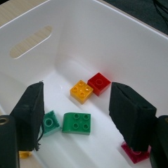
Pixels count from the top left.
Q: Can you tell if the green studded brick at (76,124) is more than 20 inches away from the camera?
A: Nope.
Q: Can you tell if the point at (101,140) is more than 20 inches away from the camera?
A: Nope.
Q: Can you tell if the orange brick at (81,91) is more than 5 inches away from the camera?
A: Yep.
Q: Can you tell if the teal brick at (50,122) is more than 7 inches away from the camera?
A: Yep.
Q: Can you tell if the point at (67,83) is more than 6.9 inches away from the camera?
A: Yep.
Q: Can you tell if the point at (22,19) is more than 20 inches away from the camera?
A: Nope.
